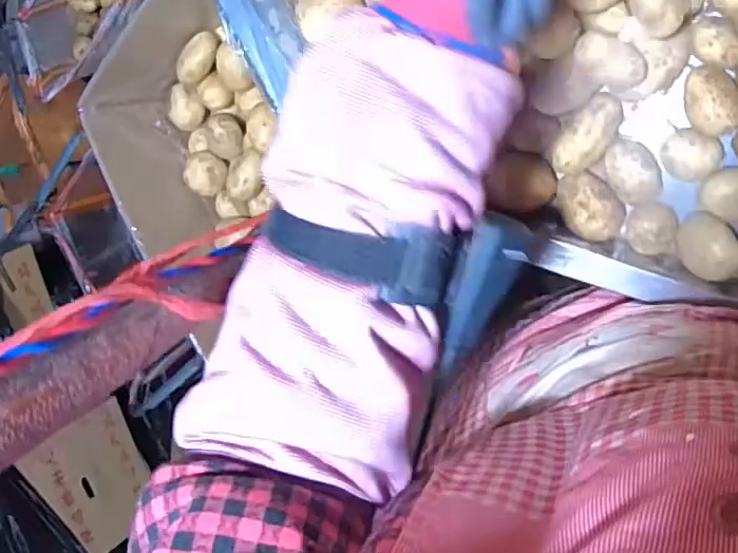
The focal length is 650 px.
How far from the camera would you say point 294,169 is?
27.6 centimetres

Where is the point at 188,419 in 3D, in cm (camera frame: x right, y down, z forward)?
(-8.9, 6.6, 29.6)

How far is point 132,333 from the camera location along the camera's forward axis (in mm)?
261

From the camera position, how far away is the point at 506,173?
47.2 cm

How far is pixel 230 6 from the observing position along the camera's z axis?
0.539m

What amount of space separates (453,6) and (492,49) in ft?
0.099

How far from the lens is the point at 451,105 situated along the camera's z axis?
0.833 feet

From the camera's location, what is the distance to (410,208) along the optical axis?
271 millimetres

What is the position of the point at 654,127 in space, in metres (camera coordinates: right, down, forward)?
(0.212, -0.114, 0.448)

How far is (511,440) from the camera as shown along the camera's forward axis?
0.295 metres

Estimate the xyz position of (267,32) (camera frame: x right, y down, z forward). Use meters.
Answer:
(-0.096, -0.199, 0.522)

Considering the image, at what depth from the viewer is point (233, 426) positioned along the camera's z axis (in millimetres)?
290

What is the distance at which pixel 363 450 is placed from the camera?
288mm
